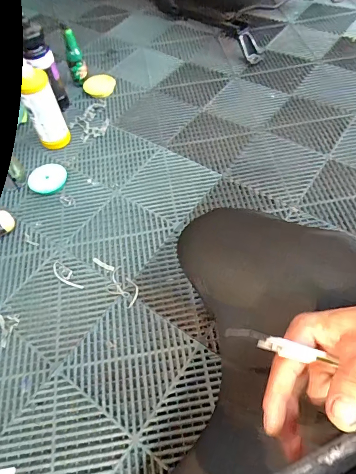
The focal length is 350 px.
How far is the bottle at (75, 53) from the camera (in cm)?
107.8
